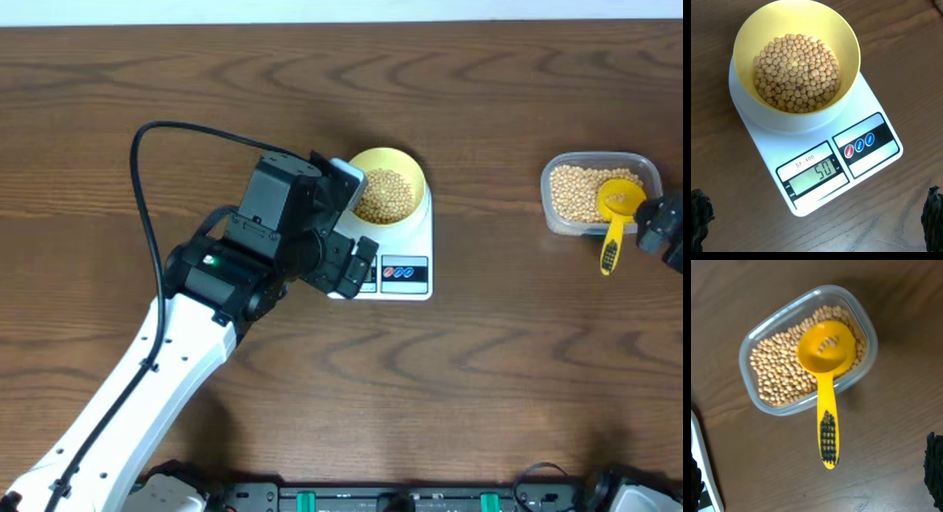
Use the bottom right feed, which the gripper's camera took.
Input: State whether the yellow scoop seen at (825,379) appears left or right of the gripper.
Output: right
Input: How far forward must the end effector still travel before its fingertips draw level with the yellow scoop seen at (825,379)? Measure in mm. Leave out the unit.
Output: 148
